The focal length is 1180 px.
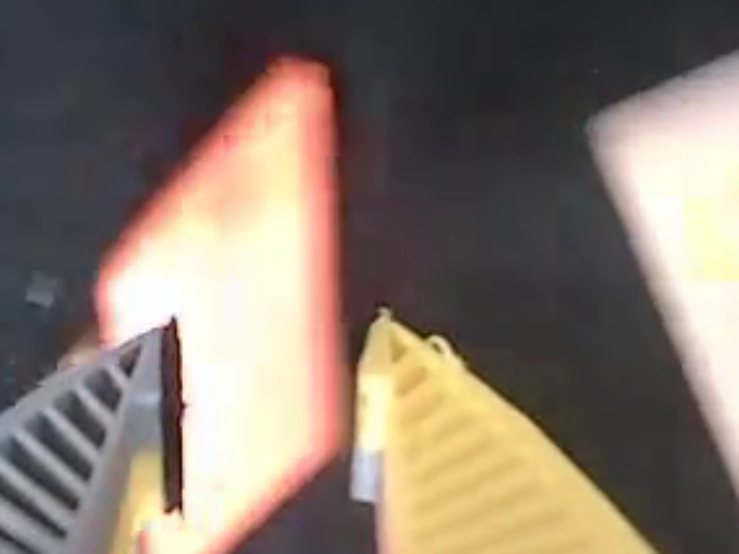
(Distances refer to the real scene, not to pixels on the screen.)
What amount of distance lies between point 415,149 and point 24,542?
0.213 feet

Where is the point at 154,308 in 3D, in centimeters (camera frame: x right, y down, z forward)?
(-2.7, 0.4, 14.6)

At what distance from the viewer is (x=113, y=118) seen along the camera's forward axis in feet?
0.435

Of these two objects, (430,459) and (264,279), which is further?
(264,279)

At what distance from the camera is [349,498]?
163mm

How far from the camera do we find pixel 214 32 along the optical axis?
12.8cm

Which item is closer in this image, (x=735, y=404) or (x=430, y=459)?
(x=430, y=459)

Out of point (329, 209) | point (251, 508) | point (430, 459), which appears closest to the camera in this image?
point (430, 459)

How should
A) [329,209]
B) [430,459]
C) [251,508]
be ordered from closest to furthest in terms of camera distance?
[430,459], [329,209], [251,508]

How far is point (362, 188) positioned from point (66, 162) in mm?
35

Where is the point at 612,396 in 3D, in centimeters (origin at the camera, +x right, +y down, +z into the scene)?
(3.1, 1.5, 15.7)

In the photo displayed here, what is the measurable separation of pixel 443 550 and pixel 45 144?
66mm

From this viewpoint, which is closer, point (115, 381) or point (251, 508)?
point (115, 381)

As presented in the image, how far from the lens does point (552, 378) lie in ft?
0.509

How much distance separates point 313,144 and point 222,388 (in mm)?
36

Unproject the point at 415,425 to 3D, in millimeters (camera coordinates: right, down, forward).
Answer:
(4, 14, 116)

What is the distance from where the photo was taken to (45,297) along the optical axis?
0.473ft

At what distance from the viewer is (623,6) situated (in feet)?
0.426

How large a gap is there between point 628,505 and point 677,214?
0.046 meters

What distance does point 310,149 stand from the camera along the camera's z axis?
0.136m

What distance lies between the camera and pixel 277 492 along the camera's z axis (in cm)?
16.2

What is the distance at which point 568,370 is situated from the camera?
0.155m
